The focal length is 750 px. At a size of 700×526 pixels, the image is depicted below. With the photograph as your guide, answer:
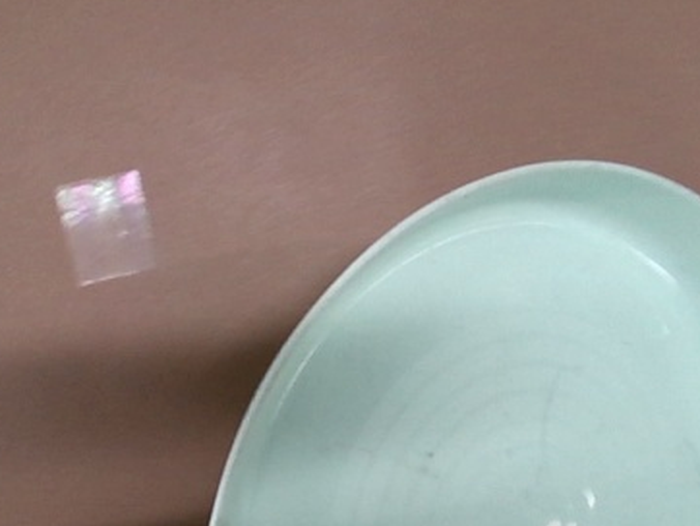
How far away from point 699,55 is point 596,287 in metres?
0.098

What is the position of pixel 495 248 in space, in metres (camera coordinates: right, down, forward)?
(0.031, -0.003, 0.170)

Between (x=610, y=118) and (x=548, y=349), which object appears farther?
(x=610, y=118)

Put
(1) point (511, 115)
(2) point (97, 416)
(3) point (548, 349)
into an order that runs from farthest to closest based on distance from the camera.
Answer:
(1) point (511, 115)
(2) point (97, 416)
(3) point (548, 349)

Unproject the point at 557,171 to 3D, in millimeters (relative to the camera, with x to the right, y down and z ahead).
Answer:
(43, -19, 164)

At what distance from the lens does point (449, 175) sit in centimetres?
22.4

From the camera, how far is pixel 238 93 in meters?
0.214

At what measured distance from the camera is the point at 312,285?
0.712 feet

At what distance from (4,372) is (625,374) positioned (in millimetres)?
165

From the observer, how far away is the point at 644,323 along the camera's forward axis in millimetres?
189

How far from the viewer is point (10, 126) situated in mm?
203

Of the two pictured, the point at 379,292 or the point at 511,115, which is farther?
the point at 511,115

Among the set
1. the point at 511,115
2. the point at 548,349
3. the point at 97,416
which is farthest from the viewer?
the point at 511,115

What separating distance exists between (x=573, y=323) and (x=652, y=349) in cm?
2.5

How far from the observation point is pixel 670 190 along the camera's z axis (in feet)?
0.571

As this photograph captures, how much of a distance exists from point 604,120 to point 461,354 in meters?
0.099

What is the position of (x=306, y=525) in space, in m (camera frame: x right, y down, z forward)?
(-0.010, 0.058, 0.162)

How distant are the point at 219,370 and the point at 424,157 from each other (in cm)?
8.5

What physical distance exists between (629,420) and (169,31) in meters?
0.161

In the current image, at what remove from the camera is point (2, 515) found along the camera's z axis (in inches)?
7.90

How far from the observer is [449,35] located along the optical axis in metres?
0.225

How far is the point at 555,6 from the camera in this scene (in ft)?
0.755

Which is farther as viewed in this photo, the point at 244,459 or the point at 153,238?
the point at 153,238
